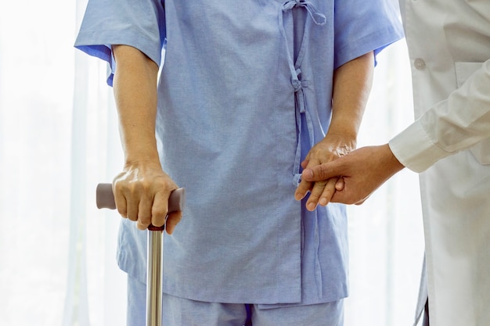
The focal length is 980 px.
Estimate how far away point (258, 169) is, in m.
1.530
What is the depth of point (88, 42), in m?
1.535
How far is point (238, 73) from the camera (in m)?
1.522
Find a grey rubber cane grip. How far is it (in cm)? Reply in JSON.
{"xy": [111, 205], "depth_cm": 136.1}
